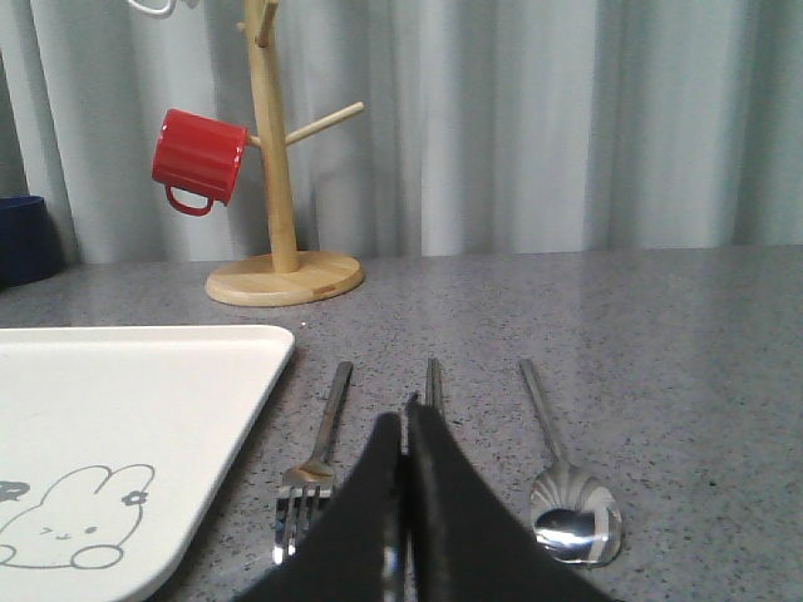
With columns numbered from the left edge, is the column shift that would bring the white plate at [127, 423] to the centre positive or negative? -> positive
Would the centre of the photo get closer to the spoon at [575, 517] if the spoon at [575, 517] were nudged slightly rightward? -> no
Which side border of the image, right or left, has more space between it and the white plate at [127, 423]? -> right
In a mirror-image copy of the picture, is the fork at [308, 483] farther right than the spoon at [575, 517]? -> yes
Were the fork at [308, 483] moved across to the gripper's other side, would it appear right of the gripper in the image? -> yes
